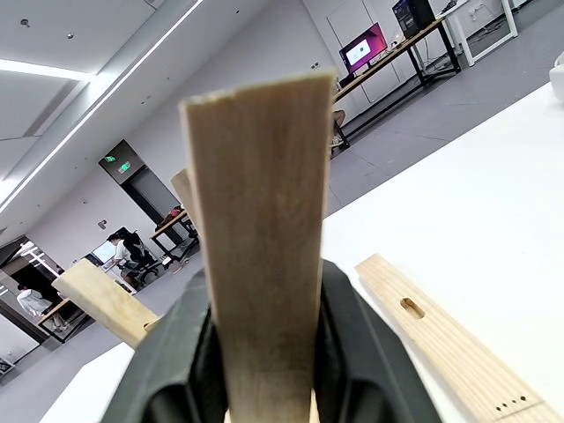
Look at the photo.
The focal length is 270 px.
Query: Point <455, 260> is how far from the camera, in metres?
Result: Point <455, 260> is at a depth of 0.278 metres.
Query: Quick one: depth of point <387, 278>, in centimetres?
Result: The camera sees point <387, 278> at a depth of 29.7 centimetres.
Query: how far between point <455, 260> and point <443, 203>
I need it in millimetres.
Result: Point <443, 203> lies at a distance from point <455, 260> of about 113 millimetres.
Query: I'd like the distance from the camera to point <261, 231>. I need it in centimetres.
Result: Relative to the camera, point <261, 231> sits at a depth of 5.6 centimetres.
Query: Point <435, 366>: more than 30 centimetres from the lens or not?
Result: No.
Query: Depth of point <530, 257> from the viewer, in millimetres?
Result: The z-distance from the camera to point <530, 257> is 233 millimetres.
